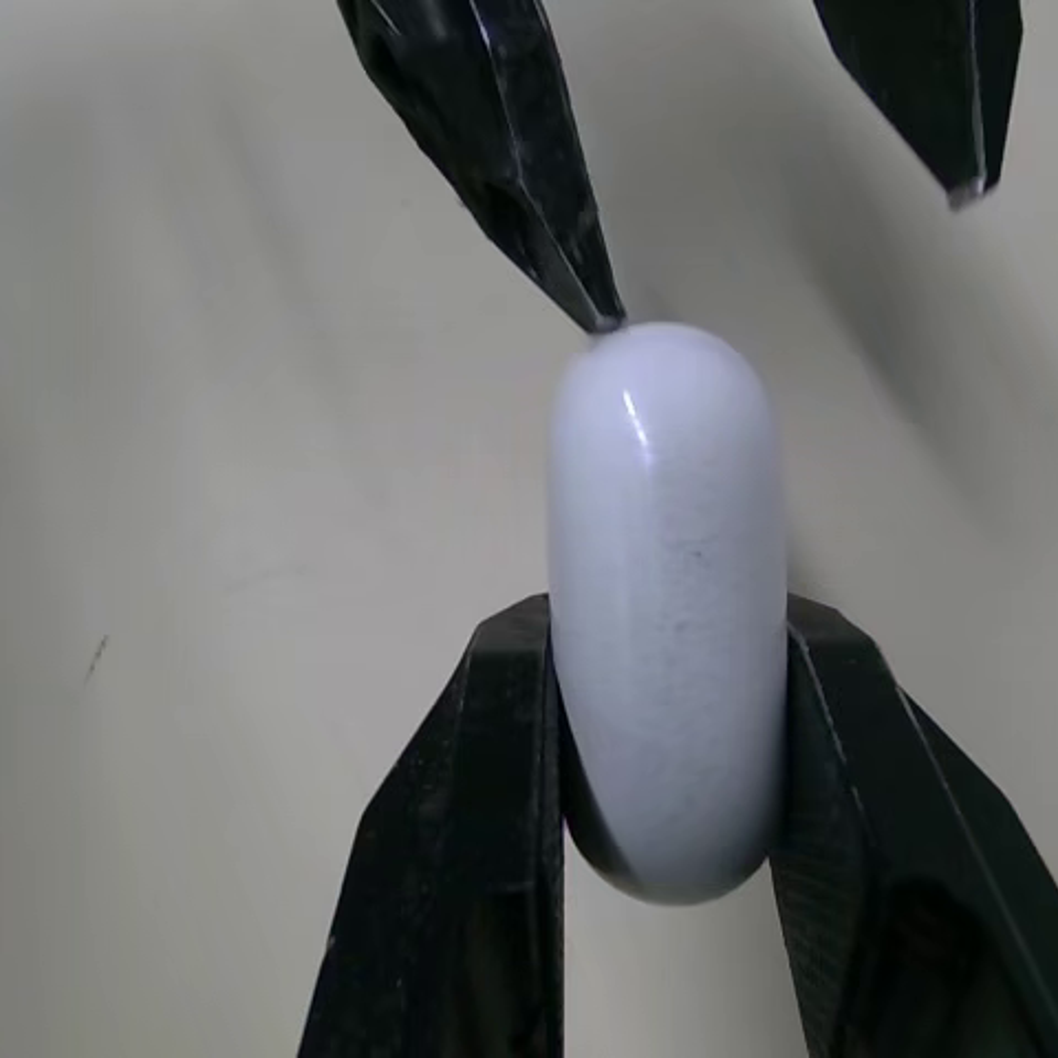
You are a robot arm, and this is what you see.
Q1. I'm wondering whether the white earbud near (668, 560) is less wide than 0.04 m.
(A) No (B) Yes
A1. B

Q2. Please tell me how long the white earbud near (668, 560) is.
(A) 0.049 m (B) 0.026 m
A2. A

